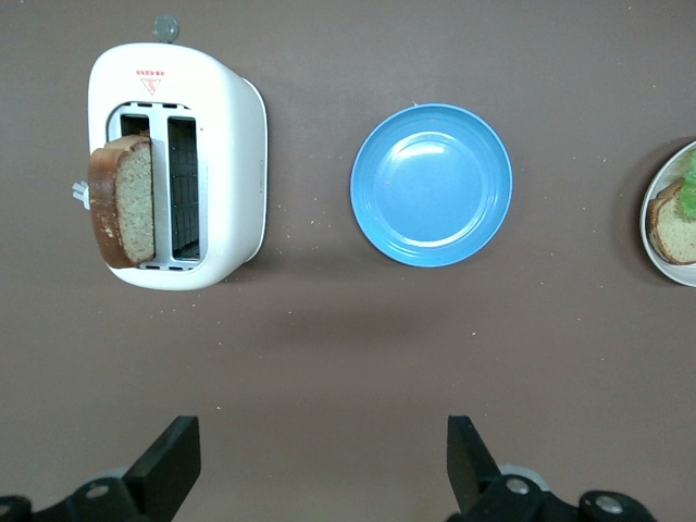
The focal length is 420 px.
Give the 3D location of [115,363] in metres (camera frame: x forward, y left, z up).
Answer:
(0.590, 0.332, -0.138)

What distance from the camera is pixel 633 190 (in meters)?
0.542

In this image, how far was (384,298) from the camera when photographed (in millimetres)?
571

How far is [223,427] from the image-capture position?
0.613 metres

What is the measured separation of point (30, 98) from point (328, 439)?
0.593m

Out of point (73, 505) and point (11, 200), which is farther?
point (11, 200)

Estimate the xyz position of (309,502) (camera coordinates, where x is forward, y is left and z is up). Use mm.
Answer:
(644, 65, -365)

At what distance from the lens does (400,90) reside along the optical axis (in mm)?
512

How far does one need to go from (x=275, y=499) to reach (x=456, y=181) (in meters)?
0.539

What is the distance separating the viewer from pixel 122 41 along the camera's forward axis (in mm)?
496

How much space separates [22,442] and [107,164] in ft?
1.789

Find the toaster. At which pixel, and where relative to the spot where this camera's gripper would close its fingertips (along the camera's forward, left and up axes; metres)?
(234,143), offset (0.220, 0.097, 0.174)

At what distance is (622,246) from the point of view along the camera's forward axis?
1.832 feet

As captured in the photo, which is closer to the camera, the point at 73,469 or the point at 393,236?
the point at 393,236

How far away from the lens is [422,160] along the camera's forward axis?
1.716 ft

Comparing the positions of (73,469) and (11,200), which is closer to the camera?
(11,200)

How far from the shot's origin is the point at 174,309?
22.53 inches

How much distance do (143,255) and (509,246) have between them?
43.6 centimetres
